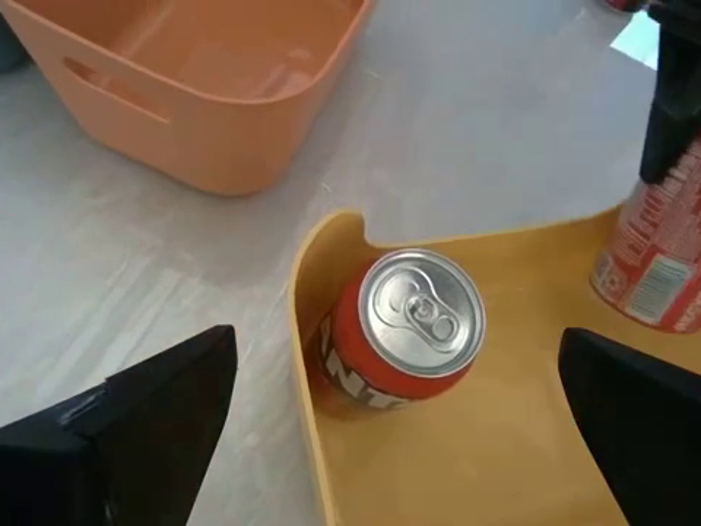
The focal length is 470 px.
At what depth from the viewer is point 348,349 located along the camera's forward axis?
198 millimetres

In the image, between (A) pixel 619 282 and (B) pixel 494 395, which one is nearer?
(A) pixel 619 282

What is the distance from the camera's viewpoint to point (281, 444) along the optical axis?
0.911 ft

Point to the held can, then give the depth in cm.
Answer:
(694,212), 23.1 cm

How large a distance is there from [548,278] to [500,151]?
12.4 cm

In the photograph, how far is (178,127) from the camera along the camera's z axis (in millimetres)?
250

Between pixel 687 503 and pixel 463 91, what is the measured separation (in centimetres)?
41.1

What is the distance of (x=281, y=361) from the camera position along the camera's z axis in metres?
0.297

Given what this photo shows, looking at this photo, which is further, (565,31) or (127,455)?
(565,31)

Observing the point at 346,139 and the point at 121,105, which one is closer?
the point at 121,105

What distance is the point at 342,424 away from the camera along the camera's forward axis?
0.946 ft

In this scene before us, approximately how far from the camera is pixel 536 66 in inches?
18.45

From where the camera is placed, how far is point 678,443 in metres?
0.071

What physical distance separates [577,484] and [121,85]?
14.39 inches

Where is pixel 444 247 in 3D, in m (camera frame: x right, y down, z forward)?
(0.054, -0.009, 0.274)

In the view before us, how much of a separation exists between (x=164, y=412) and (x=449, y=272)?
0.152m

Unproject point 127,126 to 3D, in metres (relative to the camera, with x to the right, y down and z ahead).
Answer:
(-0.131, -0.080, 0.274)

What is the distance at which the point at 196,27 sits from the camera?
0.373m
